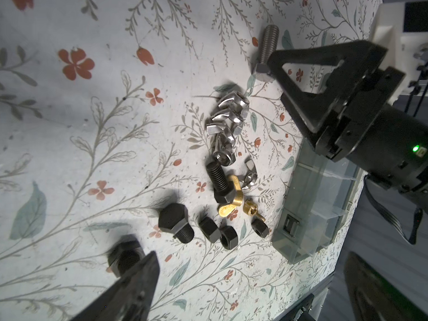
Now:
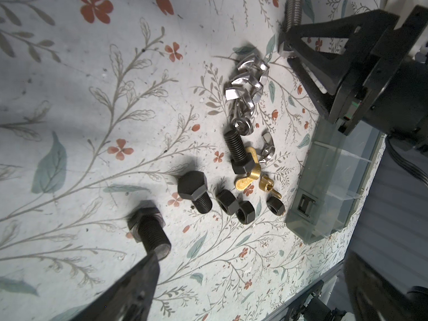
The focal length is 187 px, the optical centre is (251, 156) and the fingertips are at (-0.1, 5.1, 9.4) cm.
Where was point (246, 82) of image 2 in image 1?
[226, 118]
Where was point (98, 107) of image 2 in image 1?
[79, 154]
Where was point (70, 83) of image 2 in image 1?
[51, 135]
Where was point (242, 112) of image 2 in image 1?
[223, 144]
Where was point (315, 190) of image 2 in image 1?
[300, 209]
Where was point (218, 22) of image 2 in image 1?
[198, 65]
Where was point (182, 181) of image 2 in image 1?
[163, 214]
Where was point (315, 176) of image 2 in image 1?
[300, 195]
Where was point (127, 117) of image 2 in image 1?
[107, 159]
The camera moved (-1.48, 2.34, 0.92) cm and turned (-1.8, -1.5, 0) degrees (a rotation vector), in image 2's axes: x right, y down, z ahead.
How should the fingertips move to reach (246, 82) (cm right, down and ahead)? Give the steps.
In image 1: (226, 118)
Lens distortion: small, but non-square pixels can throw off triangulation
Depth ≈ 17.4 cm
Right of the camera ≈ -0.5 cm
Down from the camera ≈ -6.4 cm
From the fingertips = (right, down, depth) − fingertips = (-0.5, -6.4, 17.4) − (-0.1, 5.1, 9.4) = (-0.4, -11.5, 8.0) cm
Between the fingers? no
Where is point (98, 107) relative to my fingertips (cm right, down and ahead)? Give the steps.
In image 1: (79, 154)
Lens distortion: small
Corrected for the turn = (79, 154) rotated by (1.8, 1.5, 0) degrees = (88, 148)
Shift in y = 148 − 107 = 41 px
Pixels from centre = 148 − 156 = -8 px
Depth = (focal length × move down − pixels from centre × move ahead) / shift = (187 × 2.34 − (-8) × 0.92) / 41 = (437.58 − (-7.36)) / 41 = 444.94 / 41 = 10.9 cm
Right of the camera ≈ -8.9 cm
Down from the camera ≈ -2.7 cm
From the fingertips = (right, down, depth) − fingertips = (-8.9, -2.7, 10.9) − (-0.1, 5.1, 9.4) = (-8.8, -7.8, 1.5) cm
Between the fingers? no
